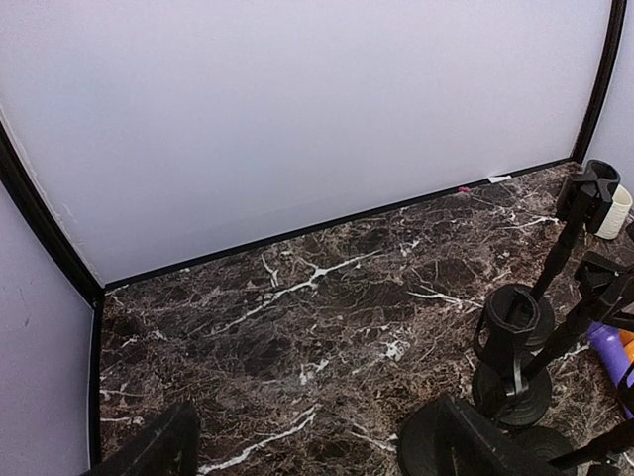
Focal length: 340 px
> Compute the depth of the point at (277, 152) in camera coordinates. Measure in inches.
About 19.2in.
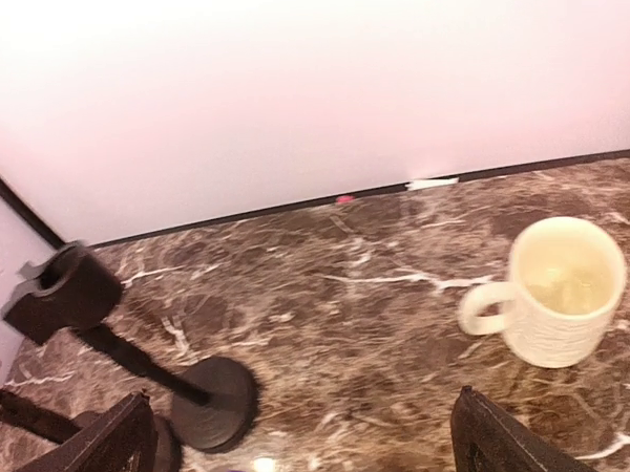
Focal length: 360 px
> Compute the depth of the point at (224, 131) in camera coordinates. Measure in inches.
About 18.1in.
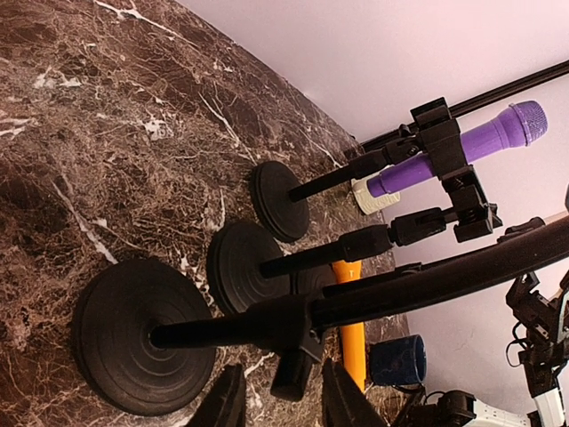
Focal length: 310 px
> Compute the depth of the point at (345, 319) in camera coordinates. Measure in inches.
About 4.1in.
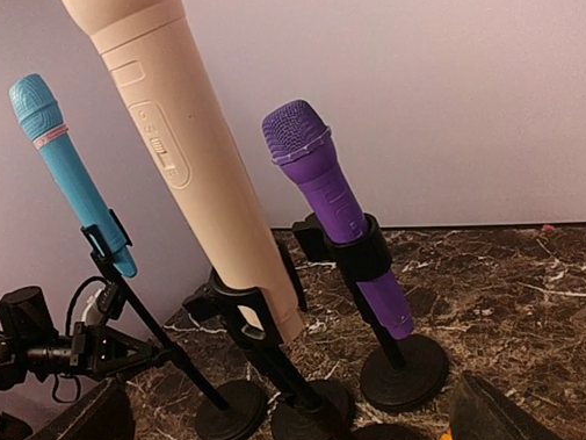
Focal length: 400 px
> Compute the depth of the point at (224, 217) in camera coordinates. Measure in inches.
About 6.4in.
